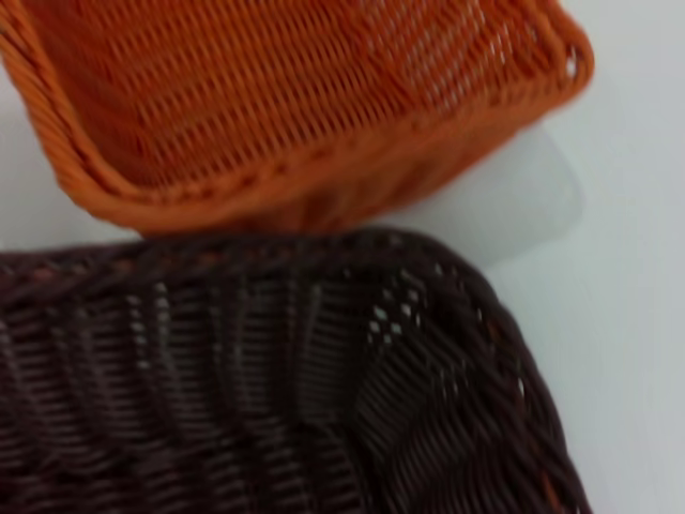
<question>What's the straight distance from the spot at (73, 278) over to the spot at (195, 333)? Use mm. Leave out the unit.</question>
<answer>41</answer>
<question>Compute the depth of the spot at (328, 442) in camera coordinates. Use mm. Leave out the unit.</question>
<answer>252</answer>
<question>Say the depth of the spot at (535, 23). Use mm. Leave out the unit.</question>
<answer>271</answer>
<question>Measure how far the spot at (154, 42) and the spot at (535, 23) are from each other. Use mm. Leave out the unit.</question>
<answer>194</answer>
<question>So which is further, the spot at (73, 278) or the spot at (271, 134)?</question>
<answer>spot at (271, 134)</answer>
